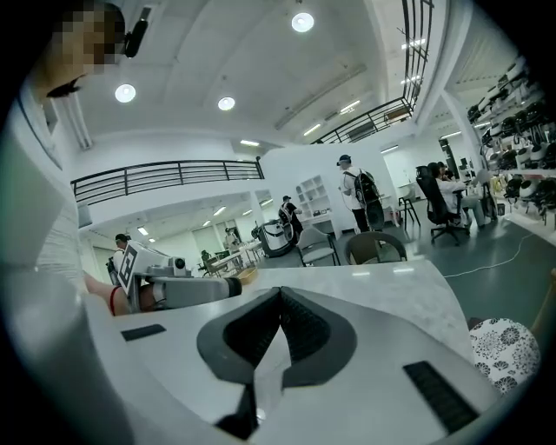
which nearer pixel <395, 212> or pixel <213, 156> ... Pixel <395, 212>
pixel <316, 283> z distance from camera ... 0.6 metres
Euclidean pixel <395, 212>–pixel <213, 156> ... 5.8 metres
pixel <287, 167> range from camera ... 4.2 metres
viewer distance to pixel <387, 157> ... 4.1 metres
pixel <287, 167> → pixel <297, 181> length ... 0.6 metres
